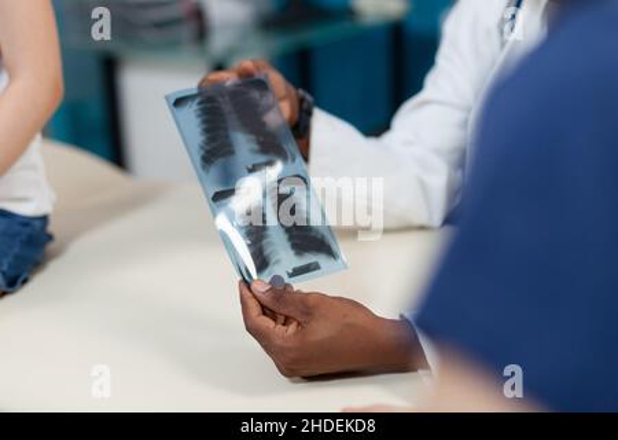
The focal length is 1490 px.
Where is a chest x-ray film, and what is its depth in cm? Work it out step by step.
Location: (256, 182)
Edge pixels: (206, 88), (305, 278)
Apparent size = √((305 − 206)² + (278 − 88)²) = 214 px
True size ≈ 20.5 cm
Distance from the camera = focal length × true size / apparent size = 1490 × 20.5 / 214 = 142.7 cm
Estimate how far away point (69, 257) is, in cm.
169.7
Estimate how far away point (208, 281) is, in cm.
157.4
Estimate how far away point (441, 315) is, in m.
0.965
